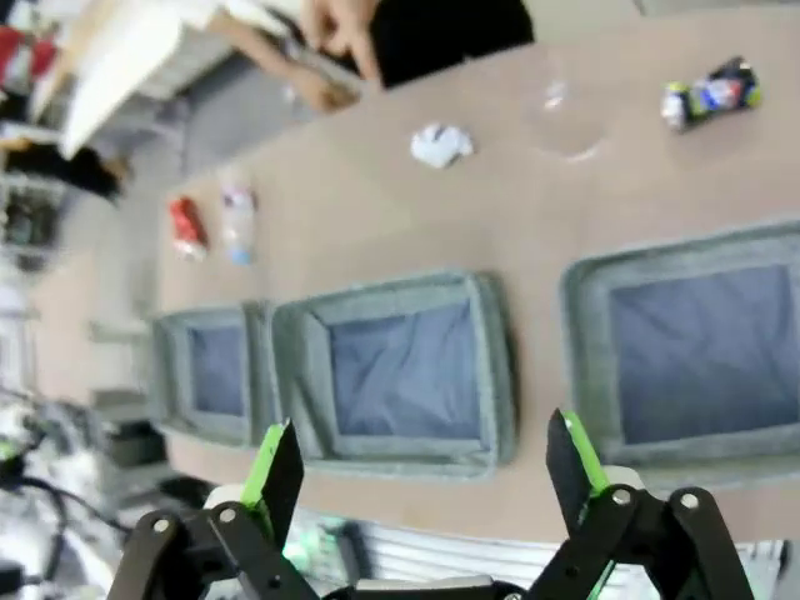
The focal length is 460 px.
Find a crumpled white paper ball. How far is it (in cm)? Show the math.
Pixel: (440, 143)
Edge pixels: (410, 146), (474, 146)
Size in the image = 474 - 410 = 64 px
Physical size ≈ 7.6 cm
Depth = focal length × physical size / size in the image = 460 × 7.6 / 64 = 54.6 cm
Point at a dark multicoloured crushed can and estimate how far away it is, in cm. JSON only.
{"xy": [713, 94], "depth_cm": 33.8}
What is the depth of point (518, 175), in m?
0.497
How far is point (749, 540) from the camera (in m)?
0.341
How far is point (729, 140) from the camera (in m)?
0.365
